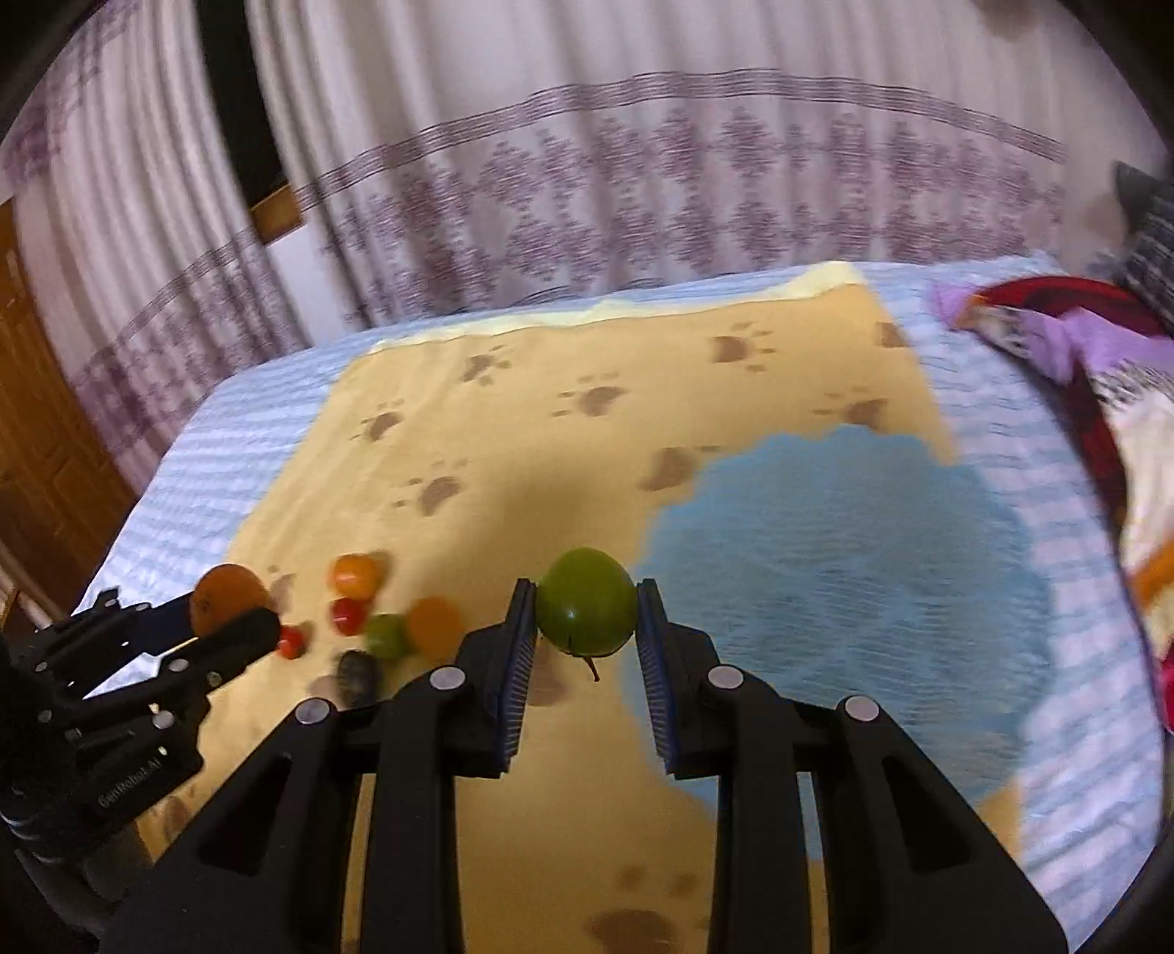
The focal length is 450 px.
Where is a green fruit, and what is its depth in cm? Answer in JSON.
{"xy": [585, 607], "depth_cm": 10.8}
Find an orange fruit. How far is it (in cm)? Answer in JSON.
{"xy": [226, 591], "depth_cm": 12.7}
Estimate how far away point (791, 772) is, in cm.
5.0
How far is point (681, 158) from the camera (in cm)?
57.8
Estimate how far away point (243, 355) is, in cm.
90.3
